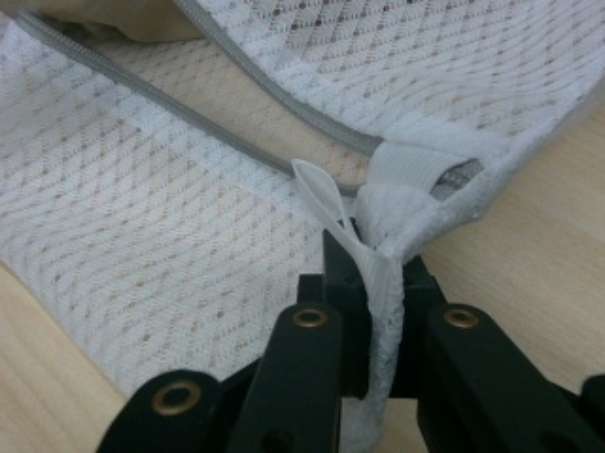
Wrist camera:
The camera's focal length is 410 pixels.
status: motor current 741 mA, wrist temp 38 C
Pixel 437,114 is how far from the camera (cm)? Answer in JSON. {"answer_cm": 13.4}
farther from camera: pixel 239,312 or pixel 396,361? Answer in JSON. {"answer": "pixel 239,312"}
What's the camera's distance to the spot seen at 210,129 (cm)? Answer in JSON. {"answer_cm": 15.4}
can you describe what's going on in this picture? a black gripper is holding the edge of a white mesh bag with grey zip edging. the bag is partly open and lies on a light wooden surface, with something tan or brown at the top left.
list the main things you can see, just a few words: white mesh bag, black gripper, wooden surface
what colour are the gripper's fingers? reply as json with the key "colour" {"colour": "black"}
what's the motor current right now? the motor current is 741 mA.
